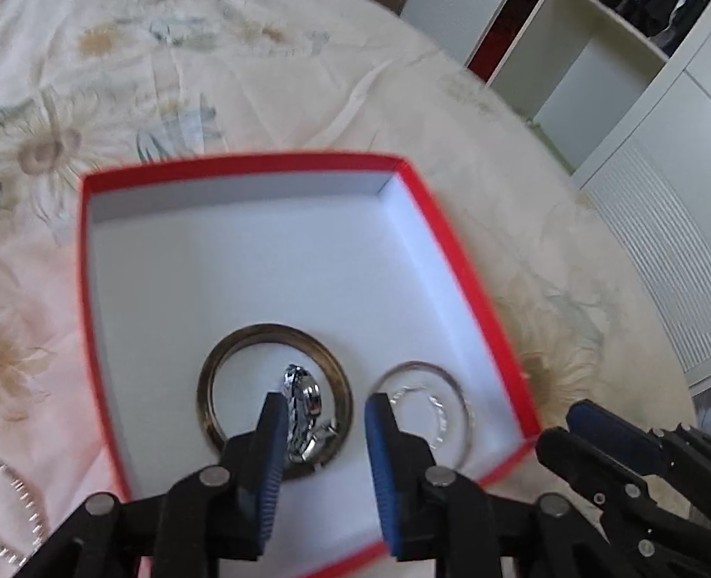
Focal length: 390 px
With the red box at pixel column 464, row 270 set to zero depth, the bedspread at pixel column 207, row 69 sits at 6.1 cm.
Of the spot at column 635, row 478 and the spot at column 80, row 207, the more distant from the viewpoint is the spot at column 80, row 207.
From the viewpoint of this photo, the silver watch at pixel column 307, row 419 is 17.5 cm away.
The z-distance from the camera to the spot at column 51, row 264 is 16.3 cm.
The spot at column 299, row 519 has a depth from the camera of 15.3 cm.
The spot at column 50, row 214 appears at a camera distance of 17.5 cm.
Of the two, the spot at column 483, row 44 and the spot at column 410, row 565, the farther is the spot at column 483, row 44.
